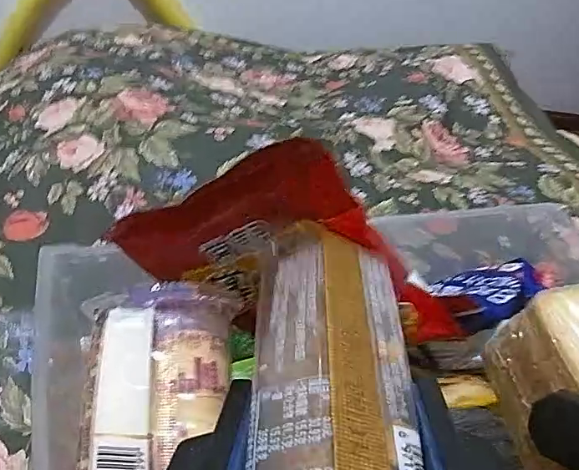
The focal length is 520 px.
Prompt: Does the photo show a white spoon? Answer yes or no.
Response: No

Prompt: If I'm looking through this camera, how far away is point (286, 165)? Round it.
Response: About 14 centimeters

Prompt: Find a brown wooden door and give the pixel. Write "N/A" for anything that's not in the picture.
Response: N/A

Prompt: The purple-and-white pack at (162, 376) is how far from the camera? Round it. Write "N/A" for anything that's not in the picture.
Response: About 13 centimeters

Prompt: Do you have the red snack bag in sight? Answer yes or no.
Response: Yes

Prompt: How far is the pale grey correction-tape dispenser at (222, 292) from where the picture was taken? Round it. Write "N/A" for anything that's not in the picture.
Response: N/A

